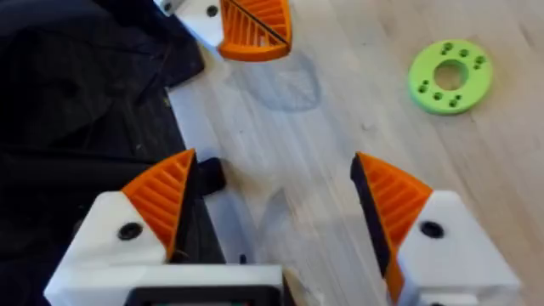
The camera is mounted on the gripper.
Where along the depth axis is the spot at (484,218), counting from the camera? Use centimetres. 36.1 centimetres.
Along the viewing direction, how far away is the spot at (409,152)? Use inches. 15.2 inches.
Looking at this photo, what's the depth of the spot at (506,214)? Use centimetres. 35.6 centimetres.
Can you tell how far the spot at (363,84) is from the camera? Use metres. 0.407 metres.
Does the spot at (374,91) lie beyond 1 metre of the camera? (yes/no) No.
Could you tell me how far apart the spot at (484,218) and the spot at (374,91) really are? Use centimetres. 19.8 centimetres.
